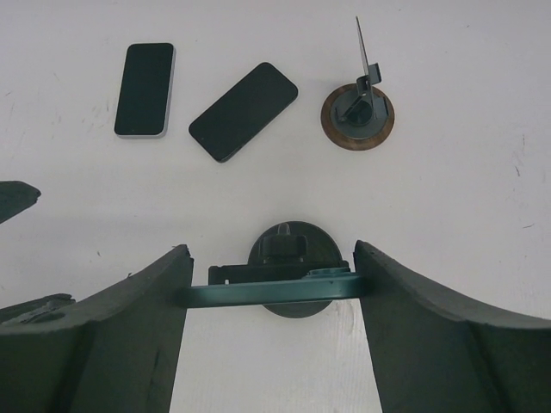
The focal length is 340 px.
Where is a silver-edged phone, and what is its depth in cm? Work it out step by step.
Position in the image: (145, 90)
Edge pixels: (120, 87), (171, 93)
Size in pixels = √((171 - 120)² + (93 - 87)²) = 51 px
Physical size ≈ 7.4 cm
Depth = focal length · physical size / size in pixels = 340 · 7.4 / 51 = 49.3 cm
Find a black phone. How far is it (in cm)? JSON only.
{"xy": [243, 111], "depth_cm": 44.4}
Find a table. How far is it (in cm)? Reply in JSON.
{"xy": [448, 172], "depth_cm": 41.3}
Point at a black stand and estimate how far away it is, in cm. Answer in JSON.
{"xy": [284, 245], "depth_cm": 20.6}
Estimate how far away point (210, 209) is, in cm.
42.6
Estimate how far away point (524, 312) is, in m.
0.372
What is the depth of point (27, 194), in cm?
15.5
